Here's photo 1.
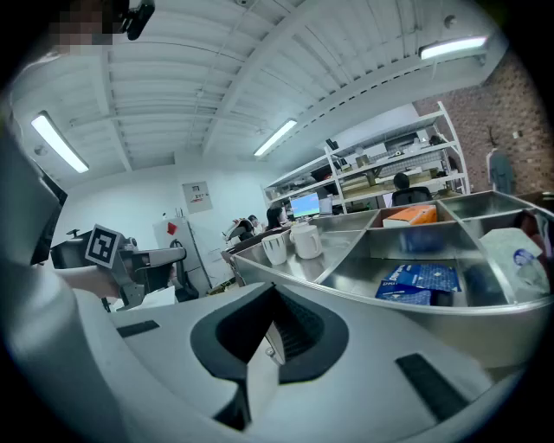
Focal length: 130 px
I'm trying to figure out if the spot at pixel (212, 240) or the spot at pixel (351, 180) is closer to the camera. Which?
The spot at pixel (351, 180)
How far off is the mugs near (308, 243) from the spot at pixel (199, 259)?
Approx. 7.5 feet
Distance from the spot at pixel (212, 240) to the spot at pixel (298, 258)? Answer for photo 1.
Approx. 7.6 feet
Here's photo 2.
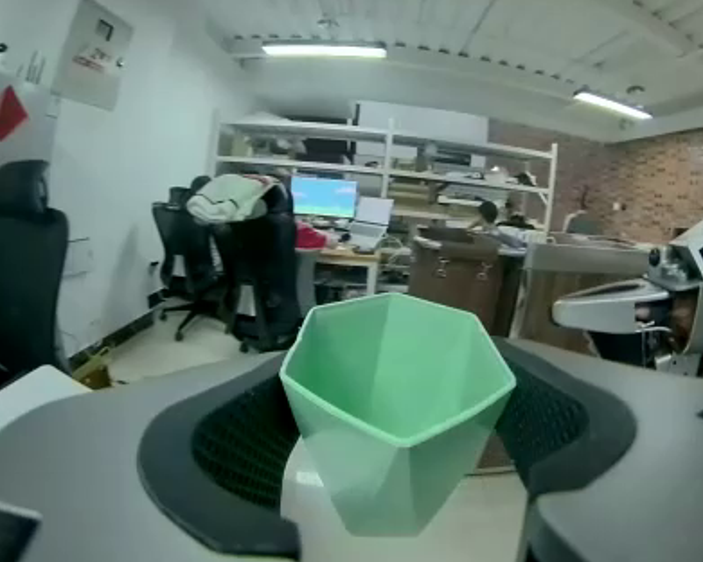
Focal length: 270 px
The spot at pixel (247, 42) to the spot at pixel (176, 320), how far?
Approx. 10.1 feet
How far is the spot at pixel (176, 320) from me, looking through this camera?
Approx. 7.3 feet
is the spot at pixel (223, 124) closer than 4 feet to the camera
No
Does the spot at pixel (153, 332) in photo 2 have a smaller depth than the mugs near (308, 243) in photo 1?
No
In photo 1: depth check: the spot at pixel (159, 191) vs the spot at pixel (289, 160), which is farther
The spot at pixel (289, 160)
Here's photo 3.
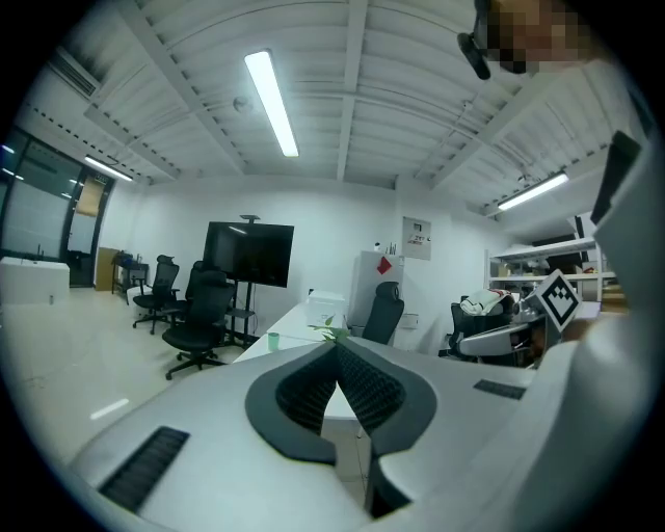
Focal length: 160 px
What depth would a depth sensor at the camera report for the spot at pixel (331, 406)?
Approx. 1.5 feet
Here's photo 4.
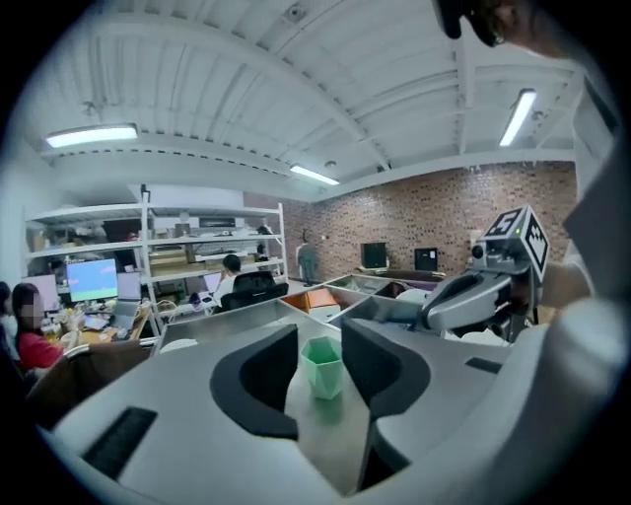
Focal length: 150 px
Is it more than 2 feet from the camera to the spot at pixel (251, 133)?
Yes
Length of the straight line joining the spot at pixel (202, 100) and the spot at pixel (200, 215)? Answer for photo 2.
Approx. 7.2 feet
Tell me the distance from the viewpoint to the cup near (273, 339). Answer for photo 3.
Approx. 2.5 feet
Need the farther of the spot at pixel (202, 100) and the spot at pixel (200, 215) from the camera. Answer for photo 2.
The spot at pixel (202, 100)
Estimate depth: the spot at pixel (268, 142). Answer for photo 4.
Approx. 6.6 feet
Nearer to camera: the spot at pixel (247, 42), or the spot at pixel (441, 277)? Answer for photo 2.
The spot at pixel (441, 277)
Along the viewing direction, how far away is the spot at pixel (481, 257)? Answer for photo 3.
Approx. 7.7 feet
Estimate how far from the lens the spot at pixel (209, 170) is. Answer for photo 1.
Approx. 8.2 feet
